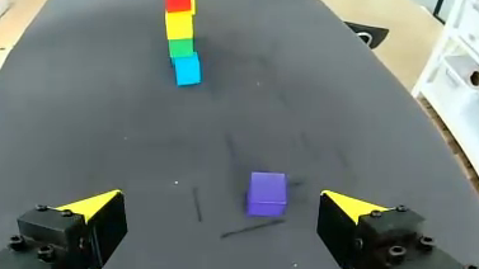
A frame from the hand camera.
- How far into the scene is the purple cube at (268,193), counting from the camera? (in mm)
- About 208 millimetres
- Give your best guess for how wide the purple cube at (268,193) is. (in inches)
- About 1.3 inches
